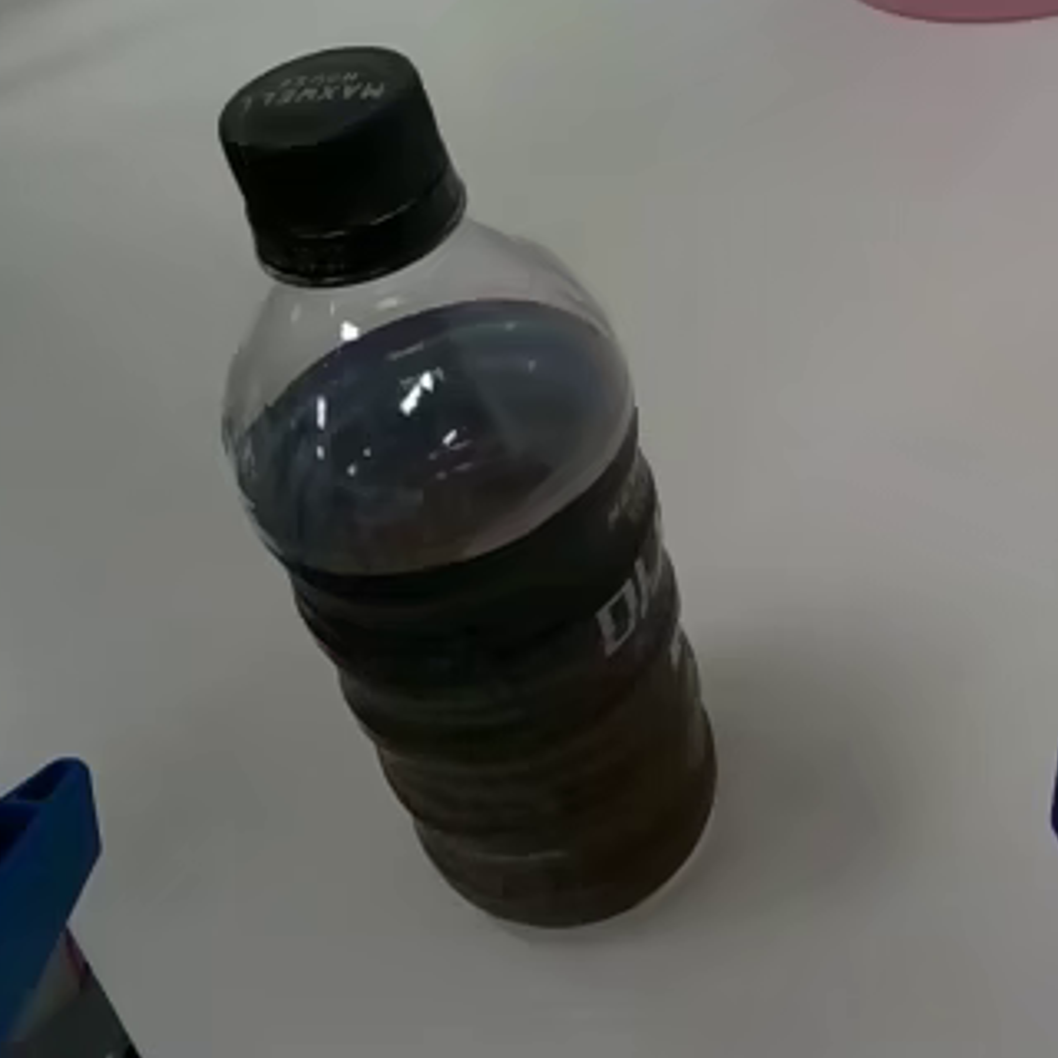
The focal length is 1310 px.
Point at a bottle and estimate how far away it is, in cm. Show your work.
Pixel: (447, 461)
Endpoints: (288, 570), (631, 399)
Span in the image = sqrt((631 - 288)^2 + (570 - 399)^2) = 383 px
Real span: about 6.2 cm
Depth = focal length * real span / span in the image = 1310 * 6.2 / 383 = 21.2 cm
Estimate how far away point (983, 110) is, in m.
0.48
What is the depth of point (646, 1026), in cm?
25.9
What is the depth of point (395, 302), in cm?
19.3
